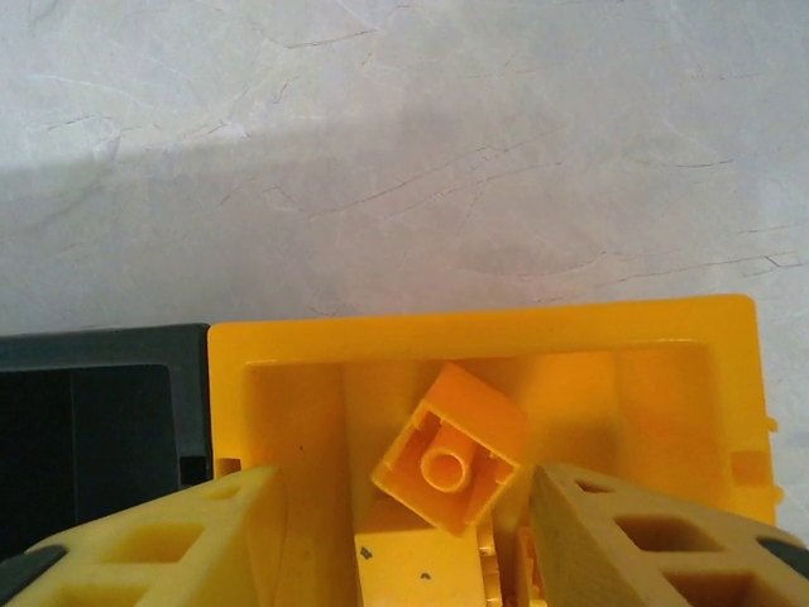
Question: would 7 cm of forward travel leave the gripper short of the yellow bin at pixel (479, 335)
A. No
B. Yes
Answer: A

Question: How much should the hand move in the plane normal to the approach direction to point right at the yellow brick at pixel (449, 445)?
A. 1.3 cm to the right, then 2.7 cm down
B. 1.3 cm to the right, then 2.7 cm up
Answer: A

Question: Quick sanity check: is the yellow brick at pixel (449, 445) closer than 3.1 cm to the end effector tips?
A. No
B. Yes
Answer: A

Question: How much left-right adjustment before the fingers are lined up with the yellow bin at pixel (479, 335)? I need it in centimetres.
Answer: 1.6 cm to the right.

